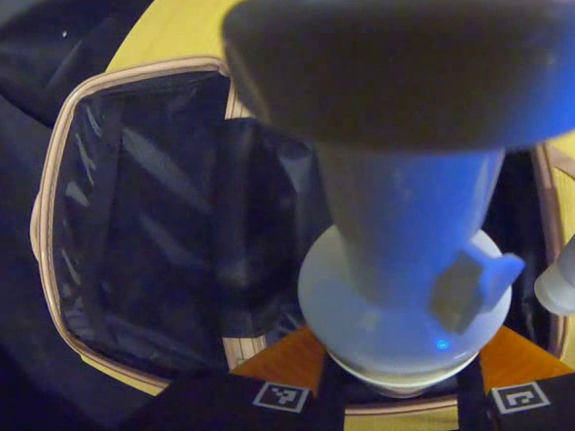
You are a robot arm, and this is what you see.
I need to know if the point at (209,202) is closer than 30 centimeters to the camera. Yes or no? yes
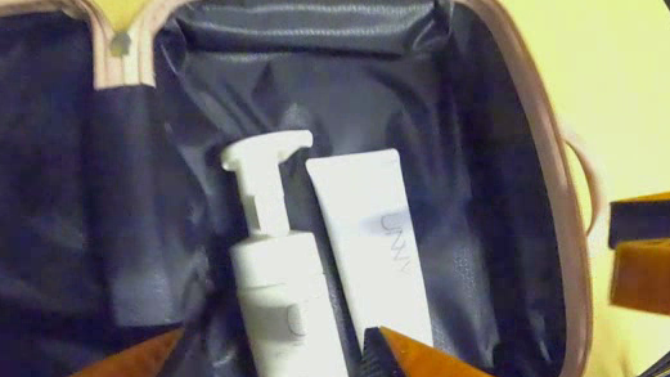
I need to know if the point at (405,346) is closer than 7 centimeters to the camera. Yes or no? no
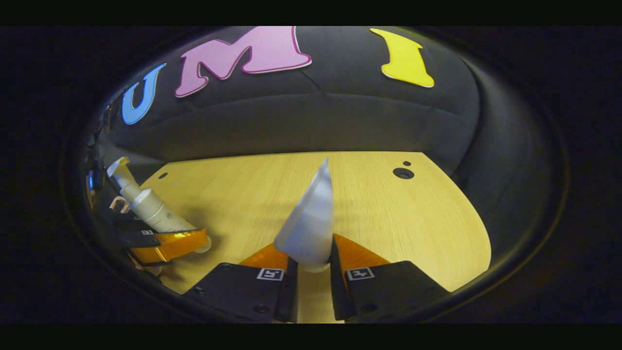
I need to know if the point at (324,143) is closer than 57 centimeters to the camera. Yes or no? yes
